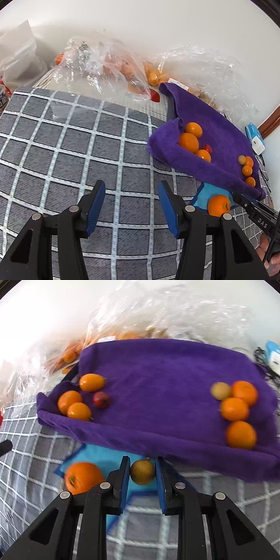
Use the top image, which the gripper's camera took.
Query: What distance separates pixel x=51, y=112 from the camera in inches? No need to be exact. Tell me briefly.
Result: Maybe 6 inches.
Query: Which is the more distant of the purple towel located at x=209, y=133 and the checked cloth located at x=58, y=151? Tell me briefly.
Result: The purple towel is farther.
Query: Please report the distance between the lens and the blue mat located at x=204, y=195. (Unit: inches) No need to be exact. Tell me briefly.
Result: I'd estimate 7 inches.
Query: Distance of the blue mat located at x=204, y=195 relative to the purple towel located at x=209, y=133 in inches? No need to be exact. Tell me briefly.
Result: 6 inches
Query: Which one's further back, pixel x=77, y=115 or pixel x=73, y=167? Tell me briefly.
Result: That's pixel x=77, y=115.
